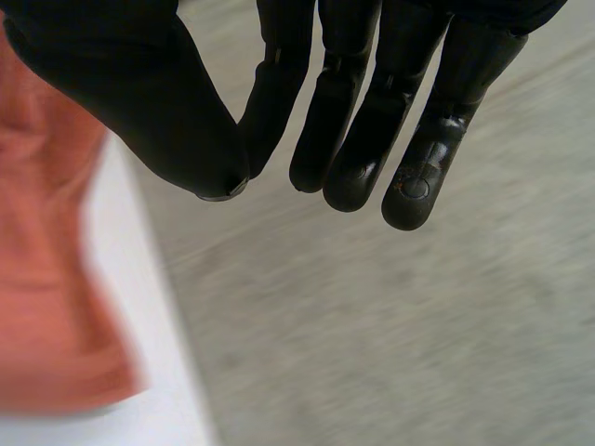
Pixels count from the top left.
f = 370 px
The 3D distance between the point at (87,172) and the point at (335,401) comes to fifty-five centimetres.
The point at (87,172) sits sixty-one centimetres from the camera.
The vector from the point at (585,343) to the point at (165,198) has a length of seventy-three centimetres.
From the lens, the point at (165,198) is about seventy-three centimetres away.
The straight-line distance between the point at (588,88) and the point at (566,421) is fifty-one centimetres.
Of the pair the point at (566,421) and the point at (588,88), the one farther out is the point at (588,88).
